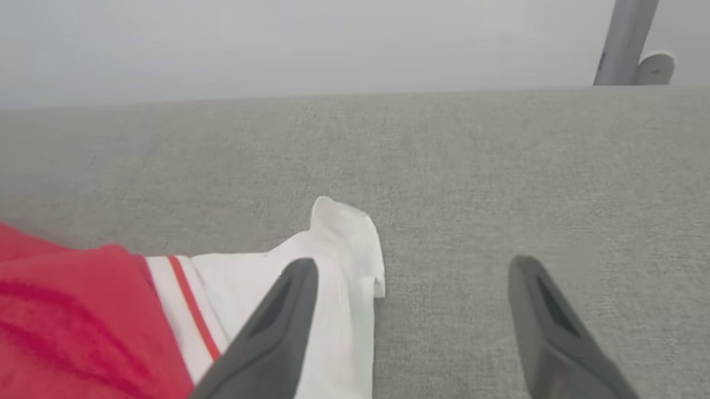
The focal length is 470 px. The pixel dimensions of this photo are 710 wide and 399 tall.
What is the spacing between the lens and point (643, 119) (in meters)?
0.267

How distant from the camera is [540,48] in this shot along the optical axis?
18.06 inches

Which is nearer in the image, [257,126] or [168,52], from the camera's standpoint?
[257,126]

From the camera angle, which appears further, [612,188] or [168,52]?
[168,52]

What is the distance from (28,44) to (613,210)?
56.1 cm

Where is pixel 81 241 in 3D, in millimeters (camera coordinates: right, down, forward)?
(-150, 23, 274)

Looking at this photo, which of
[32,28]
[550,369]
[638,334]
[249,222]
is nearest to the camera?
[550,369]

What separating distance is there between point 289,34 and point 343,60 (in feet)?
0.194

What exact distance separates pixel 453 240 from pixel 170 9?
381mm

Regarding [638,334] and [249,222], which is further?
[249,222]

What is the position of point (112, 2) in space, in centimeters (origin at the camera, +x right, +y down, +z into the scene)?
(-23.0, -18.8, 46.2)

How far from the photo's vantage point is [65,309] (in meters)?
0.208

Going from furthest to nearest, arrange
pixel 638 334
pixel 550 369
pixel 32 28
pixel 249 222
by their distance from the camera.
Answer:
pixel 32 28, pixel 249 222, pixel 638 334, pixel 550 369

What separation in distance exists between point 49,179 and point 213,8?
23.3 centimetres

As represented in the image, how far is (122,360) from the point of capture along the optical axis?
0.200 meters

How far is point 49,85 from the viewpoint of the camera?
532 millimetres

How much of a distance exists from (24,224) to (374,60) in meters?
0.328

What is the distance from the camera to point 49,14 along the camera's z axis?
0.475m

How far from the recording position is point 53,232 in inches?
11.13

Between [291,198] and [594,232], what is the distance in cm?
16.1

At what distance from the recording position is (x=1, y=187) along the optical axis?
32.0 cm

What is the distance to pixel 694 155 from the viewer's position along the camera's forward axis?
24.4 cm

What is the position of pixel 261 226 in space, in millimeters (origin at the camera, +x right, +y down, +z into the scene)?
(-49, 14, 258)
